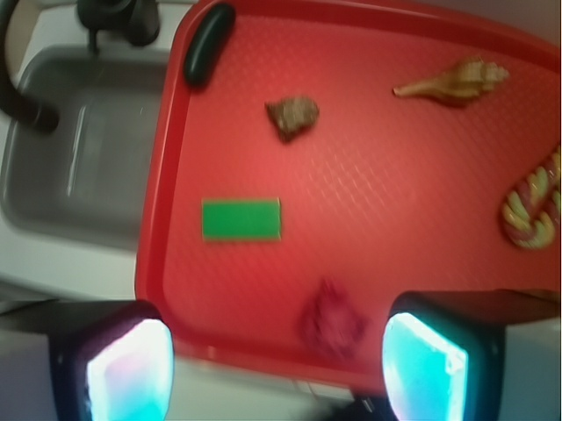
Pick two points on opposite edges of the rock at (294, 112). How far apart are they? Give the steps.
Actual size ≈ 3.5 cm
Opposite edges: (274, 124), (314, 102)
Size in the image = √((314 - 274)² + (124 - 102)²) = 46 px
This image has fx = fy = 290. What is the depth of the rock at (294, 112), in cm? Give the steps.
Distance = focal length × actual size / size in the image = 290 × 3.5 / 46 = 22.1 cm
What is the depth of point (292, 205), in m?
0.239
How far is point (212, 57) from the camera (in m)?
0.235
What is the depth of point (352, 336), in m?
0.206
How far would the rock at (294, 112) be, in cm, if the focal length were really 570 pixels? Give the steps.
Distance = focal length × actual size / size in the image = 570 × 3.5 / 46 = 43.4 cm
